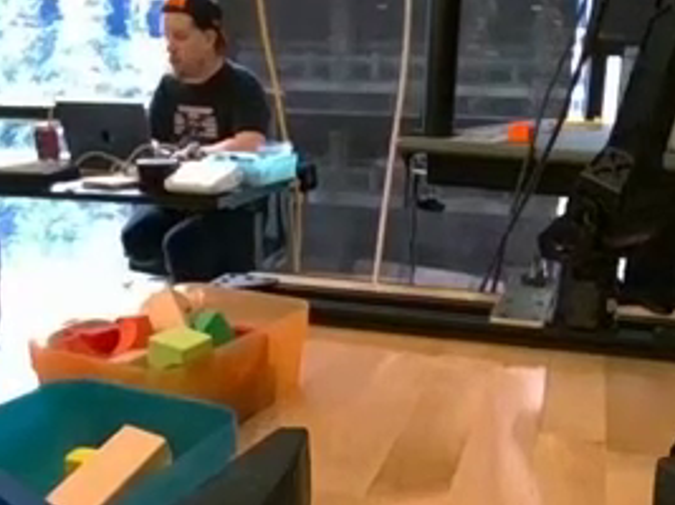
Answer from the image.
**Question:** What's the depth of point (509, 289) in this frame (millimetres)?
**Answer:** Roughly 850 mm from the viewpoint.

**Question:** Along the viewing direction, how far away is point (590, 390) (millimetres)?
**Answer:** Depth: 643 mm.

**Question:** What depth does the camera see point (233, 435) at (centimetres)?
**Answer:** Point (233, 435) sits about 42.9 cm away.

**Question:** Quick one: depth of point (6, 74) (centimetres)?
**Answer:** 380.8 cm, roughly.

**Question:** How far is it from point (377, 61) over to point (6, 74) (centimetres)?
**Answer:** ~167.3 cm

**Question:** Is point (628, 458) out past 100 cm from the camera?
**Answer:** No.

